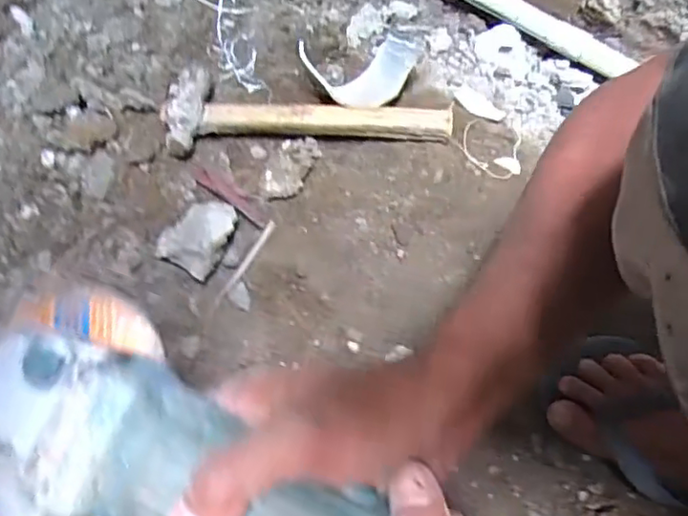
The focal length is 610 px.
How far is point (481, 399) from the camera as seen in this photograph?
0.925 feet

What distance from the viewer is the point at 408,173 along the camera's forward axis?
65.9cm

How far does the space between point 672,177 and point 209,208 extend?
51.8 cm

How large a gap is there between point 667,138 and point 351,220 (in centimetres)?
45.8

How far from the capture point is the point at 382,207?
64.9 centimetres

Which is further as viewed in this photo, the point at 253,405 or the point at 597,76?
the point at 597,76

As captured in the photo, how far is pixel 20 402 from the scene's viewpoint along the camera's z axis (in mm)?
265

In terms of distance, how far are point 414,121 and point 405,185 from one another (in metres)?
0.071

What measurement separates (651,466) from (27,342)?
479 millimetres

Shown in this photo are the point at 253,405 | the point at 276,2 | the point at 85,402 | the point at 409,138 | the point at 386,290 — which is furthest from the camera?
the point at 276,2

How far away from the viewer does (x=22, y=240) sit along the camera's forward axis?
65.2cm

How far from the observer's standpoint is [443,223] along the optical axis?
0.620 m

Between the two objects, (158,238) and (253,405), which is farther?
(158,238)

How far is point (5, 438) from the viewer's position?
26.5 cm

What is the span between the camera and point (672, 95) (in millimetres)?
190

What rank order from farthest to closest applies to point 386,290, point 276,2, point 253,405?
point 276,2, point 386,290, point 253,405

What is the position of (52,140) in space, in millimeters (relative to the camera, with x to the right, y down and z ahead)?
(-332, -133, 690)

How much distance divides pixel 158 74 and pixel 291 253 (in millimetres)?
292

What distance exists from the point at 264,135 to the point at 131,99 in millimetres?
158

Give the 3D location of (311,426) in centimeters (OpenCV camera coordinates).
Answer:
(-1.3, 6.8, 24.6)

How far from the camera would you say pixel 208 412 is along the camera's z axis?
26.9 cm

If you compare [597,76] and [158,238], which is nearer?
[158,238]

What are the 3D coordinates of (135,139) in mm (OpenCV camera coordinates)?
(-230, -130, 669)
